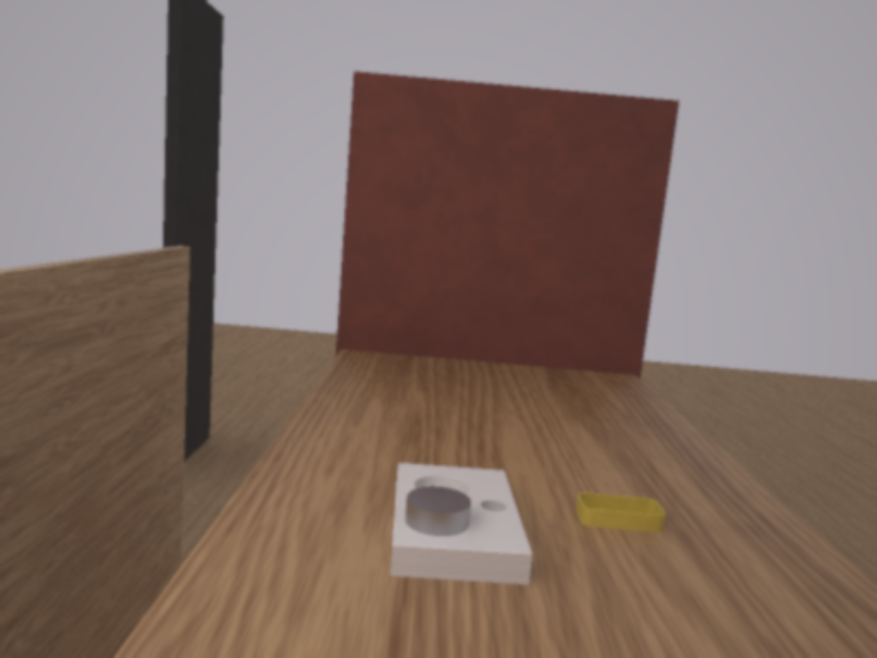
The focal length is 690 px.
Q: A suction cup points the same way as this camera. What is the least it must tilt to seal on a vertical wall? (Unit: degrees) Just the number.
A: 10
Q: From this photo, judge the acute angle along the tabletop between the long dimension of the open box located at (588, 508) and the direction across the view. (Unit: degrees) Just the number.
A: 1
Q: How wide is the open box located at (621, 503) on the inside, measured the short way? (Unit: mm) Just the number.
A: 37
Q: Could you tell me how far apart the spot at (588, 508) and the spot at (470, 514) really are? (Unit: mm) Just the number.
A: 141
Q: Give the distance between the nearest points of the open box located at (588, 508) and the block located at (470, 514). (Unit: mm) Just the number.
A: 69
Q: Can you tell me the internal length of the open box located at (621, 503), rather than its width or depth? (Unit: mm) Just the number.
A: 75
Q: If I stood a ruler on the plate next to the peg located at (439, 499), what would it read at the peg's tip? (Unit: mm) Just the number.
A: 19
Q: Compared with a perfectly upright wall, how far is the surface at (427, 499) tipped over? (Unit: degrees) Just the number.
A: 90
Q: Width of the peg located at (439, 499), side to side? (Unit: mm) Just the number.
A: 54
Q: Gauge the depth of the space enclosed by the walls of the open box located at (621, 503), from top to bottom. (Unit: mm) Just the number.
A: 15
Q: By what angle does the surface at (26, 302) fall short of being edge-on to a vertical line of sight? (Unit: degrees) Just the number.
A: 0
